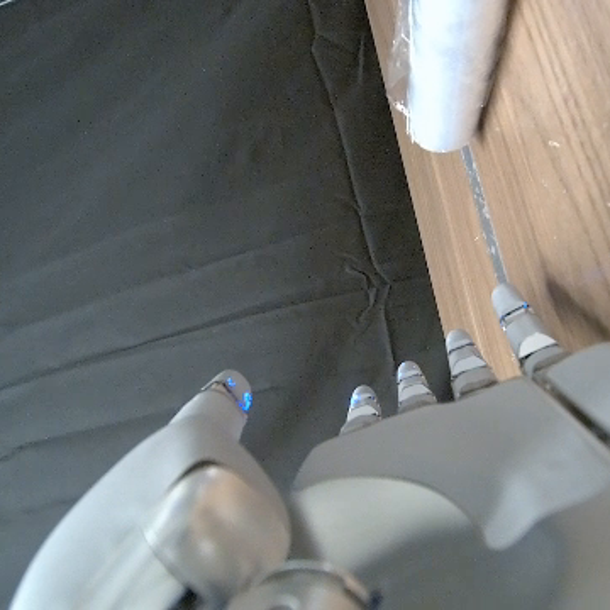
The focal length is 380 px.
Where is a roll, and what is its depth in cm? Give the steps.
Pixel: (448, 70)
Edges: (407, 76), (492, 76)
Size in pixels = 492 − 407 = 85 px
True size ≈ 4.4 cm
Distance from the camera = focal length × true size ÷ size in pixels = 380 × 4.4 ÷ 85 = 19.7 cm
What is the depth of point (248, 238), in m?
0.58
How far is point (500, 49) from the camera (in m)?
0.19
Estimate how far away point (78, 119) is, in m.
0.67
